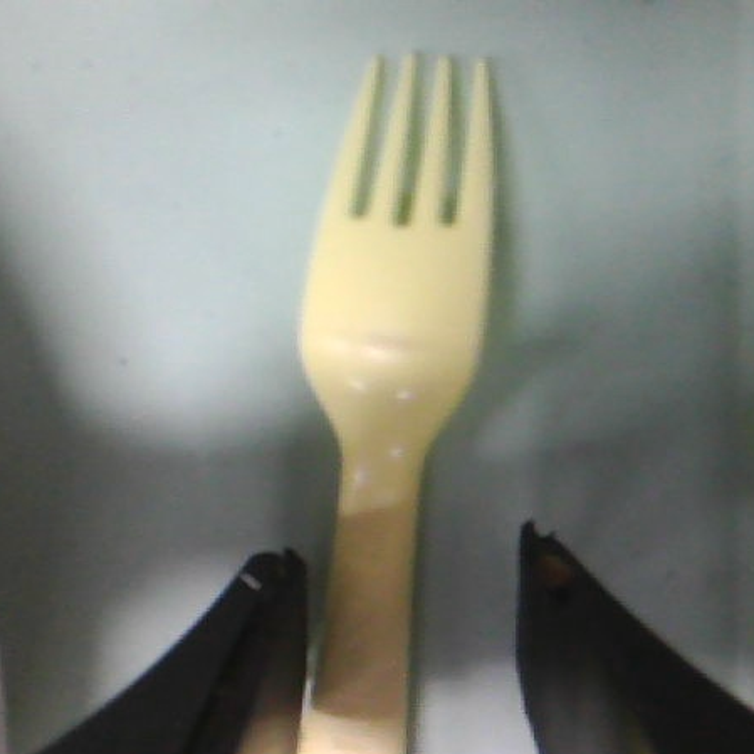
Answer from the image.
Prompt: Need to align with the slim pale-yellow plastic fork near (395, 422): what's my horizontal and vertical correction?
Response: 0.3 centimeters to the left / 2.3 centimeters up.

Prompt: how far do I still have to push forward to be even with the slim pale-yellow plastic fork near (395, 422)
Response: Approx. 1.2 centimeters.

